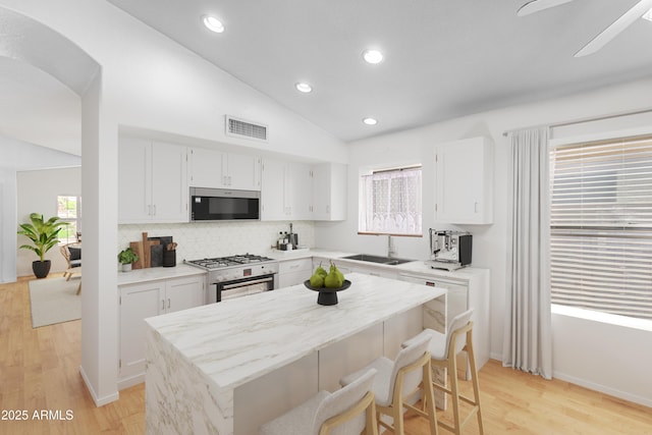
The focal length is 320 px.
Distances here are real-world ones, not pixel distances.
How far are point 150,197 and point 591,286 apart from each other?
441 centimetres

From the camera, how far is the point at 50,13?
226cm

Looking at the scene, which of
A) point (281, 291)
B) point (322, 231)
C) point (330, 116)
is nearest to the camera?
point (281, 291)

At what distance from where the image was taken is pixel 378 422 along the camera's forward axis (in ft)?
5.99

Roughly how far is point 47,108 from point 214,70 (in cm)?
225

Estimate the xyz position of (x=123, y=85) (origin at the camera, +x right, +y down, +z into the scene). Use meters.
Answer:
(-1.72, -1.12, 2.70)

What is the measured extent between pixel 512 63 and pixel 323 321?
2484 millimetres

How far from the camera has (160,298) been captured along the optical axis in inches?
117

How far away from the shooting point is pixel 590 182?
3.07 m

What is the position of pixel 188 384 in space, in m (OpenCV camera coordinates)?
(-0.57, 0.69, 1.32)

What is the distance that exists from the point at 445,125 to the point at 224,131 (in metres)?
2.54

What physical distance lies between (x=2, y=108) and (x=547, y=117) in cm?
612

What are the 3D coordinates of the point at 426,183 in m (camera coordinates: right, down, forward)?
(1.24, -0.42, 3.95)

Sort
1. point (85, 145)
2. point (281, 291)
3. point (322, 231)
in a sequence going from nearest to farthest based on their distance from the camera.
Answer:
point (281, 291) → point (85, 145) → point (322, 231)

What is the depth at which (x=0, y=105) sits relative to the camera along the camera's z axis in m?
3.77

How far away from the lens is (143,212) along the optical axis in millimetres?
3205

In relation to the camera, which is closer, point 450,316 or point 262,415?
point 262,415

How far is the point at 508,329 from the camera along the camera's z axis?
3.18 meters

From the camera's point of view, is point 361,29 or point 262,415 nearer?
point 262,415

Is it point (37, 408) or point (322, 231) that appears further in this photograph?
point (322, 231)

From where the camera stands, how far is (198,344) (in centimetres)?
139

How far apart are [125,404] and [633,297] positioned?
4420 mm

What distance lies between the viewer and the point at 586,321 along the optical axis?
2857 millimetres
